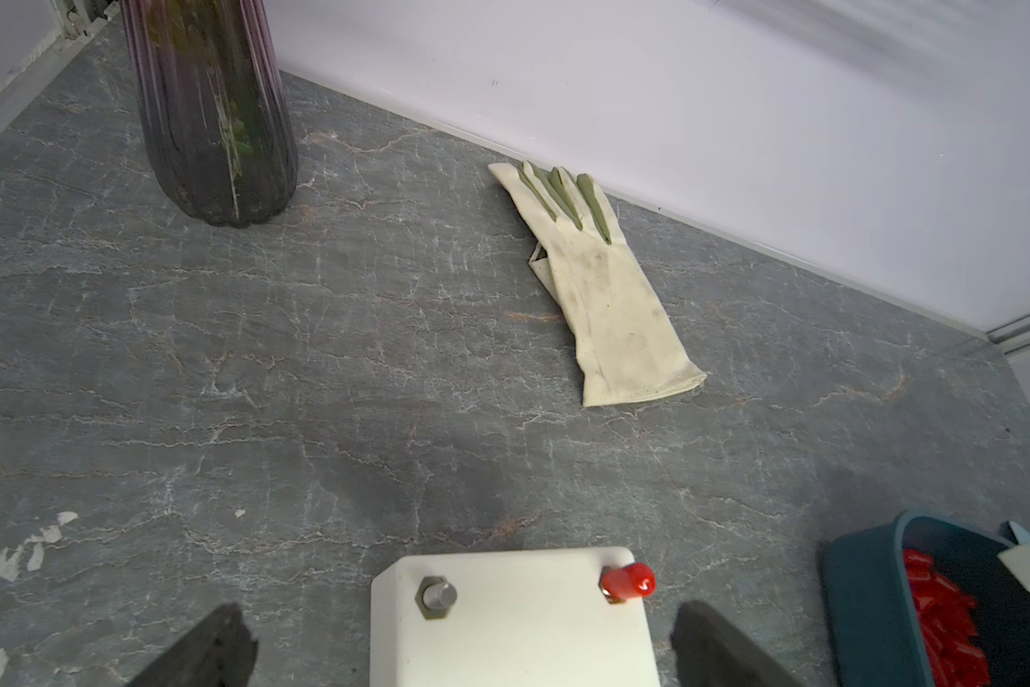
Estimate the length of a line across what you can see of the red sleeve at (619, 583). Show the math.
Real size ≈ 2.4 cm
Edge pixels: (600, 587), (655, 577)
Size in pixels = √((655 - 600)² + (587 - 577)²) = 56 px
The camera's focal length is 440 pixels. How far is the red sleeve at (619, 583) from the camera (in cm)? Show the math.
Distance from the camera = focal length × real size / size in pixels = 440 × 2.4 / 56 = 18.9 cm
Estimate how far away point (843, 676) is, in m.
0.315
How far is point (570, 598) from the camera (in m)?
0.182
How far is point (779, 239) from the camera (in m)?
0.530
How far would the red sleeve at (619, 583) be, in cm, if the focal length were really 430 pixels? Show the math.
Distance from the camera = focal length × real size / size in pixels = 430 × 2.4 / 56 = 18.4 cm
